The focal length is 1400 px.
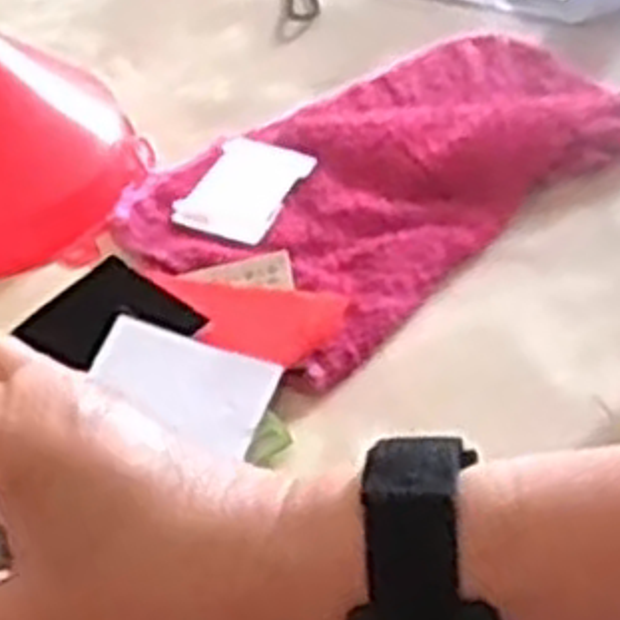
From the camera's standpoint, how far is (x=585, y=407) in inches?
20.16

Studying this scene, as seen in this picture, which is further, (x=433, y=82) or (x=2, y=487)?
(x=433, y=82)

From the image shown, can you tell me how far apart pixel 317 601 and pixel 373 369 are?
0.20m

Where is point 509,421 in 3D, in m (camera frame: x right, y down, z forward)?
(0.072, 0.040, 0.507)

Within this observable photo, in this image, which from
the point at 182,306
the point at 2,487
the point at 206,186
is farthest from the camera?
the point at 206,186

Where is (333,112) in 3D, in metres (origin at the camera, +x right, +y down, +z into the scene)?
(0.011, -0.090, 0.640)

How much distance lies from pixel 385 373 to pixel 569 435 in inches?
2.75

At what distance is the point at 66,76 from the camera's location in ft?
2.06

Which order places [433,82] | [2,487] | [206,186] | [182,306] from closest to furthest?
[2,487], [182,306], [206,186], [433,82]

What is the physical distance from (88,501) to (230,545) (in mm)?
36

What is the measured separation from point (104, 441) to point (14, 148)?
0.26 m

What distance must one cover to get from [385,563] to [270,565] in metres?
0.03

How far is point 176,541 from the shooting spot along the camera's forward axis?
33.8 centimetres

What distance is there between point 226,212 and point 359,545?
27.1 cm

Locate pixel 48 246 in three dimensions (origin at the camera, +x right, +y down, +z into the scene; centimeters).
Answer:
(-10.9, -2.7, 58.0)

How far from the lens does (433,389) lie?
0.52 metres

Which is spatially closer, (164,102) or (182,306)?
(182,306)

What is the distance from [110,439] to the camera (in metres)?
0.34

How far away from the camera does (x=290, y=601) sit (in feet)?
1.10

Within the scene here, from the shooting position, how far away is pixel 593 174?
60.2cm

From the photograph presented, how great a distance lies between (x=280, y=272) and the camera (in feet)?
1.78

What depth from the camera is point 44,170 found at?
57.7 cm
